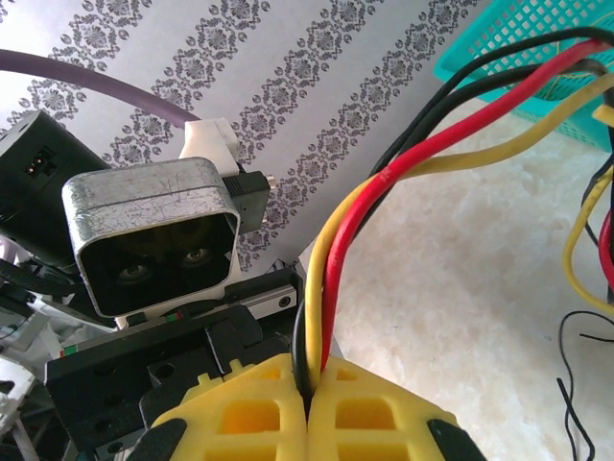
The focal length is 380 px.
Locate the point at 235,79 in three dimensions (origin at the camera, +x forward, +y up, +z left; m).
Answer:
(0.633, 0.261, 0.121)

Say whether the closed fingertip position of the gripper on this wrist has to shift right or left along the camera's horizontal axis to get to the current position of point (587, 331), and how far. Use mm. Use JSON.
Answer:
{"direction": "right", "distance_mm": 210}

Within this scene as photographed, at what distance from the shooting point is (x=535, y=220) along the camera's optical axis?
368 mm

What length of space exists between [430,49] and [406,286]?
47.5cm

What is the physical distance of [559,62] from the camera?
0.076 metres

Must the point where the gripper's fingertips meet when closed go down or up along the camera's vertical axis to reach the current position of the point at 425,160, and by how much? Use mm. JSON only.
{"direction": "up", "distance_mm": 50}

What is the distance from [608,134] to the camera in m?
0.304

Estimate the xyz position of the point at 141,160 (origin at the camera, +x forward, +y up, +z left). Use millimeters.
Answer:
(650, 127, 287)

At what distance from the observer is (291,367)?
84 millimetres

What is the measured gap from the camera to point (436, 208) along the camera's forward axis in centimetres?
49.3

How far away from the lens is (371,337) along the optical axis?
44.9 cm

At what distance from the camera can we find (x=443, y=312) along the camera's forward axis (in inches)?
15.38

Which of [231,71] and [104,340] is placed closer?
[104,340]

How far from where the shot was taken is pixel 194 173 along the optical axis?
0.106 m

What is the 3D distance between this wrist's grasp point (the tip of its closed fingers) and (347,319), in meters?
0.419

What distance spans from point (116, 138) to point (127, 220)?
0.622m

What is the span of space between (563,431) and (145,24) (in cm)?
70.0

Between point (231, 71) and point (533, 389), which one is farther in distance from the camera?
point (231, 71)

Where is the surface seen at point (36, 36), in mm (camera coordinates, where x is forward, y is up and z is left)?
(548, 291, 397)

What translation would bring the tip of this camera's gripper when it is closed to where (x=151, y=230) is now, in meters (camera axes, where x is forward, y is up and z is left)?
(0.002, 0.036, 0.040)

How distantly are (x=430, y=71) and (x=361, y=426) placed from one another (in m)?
0.749

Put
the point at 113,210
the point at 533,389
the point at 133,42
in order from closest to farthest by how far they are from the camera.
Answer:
1. the point at 113,210
2. the point at 533,389
3. the point at 133,42

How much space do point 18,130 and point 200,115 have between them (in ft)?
1.661

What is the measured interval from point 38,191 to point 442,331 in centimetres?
35.2

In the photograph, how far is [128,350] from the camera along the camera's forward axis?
0.127 m

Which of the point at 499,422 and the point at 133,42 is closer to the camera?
the point at 499,422

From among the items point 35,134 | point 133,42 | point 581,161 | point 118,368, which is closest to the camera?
point 118,368
